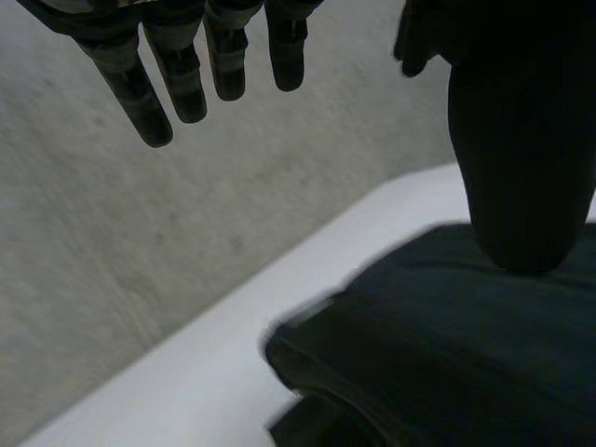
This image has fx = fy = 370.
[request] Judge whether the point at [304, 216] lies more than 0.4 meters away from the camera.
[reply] Yes.
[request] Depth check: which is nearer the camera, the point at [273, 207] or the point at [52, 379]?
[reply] The point at [52, 379].
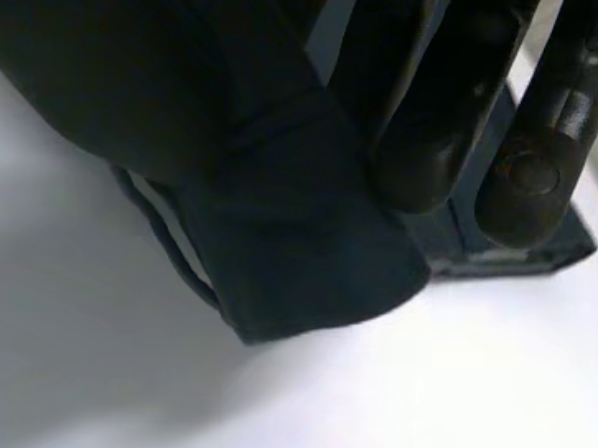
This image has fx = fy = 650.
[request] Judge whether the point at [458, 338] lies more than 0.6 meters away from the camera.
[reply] No.
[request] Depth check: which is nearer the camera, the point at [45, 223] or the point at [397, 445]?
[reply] The point at [45, 223].
